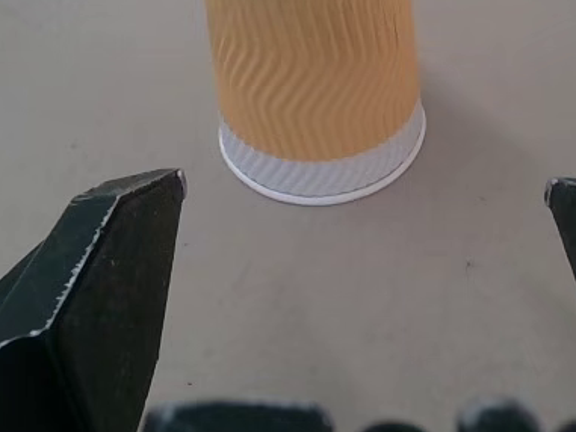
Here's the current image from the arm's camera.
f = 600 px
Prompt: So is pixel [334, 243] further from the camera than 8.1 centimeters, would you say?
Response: yes

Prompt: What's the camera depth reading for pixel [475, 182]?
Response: approx. 18.4 centimeters

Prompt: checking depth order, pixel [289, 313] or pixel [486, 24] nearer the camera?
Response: pixel [289, 313]

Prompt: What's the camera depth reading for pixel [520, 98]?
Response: approx. 20.3 centimeters

